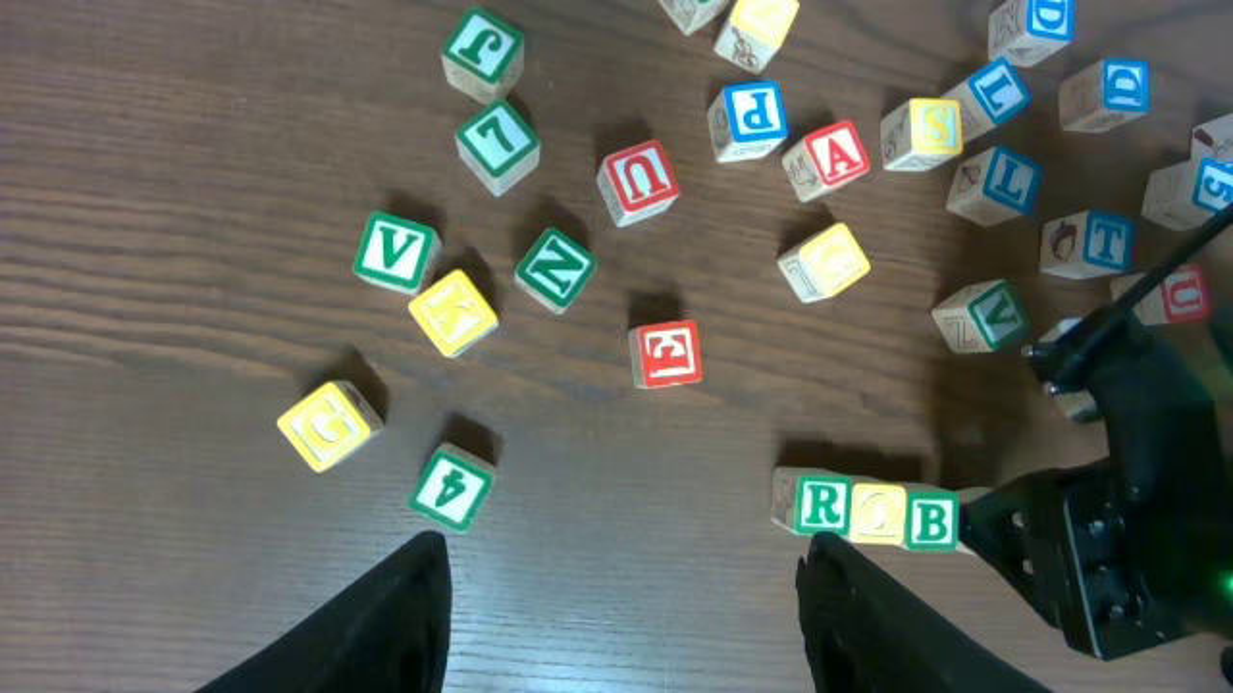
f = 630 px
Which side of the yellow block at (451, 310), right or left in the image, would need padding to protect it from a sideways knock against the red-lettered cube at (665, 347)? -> right
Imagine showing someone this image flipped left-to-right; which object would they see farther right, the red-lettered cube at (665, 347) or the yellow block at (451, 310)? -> the yellow block
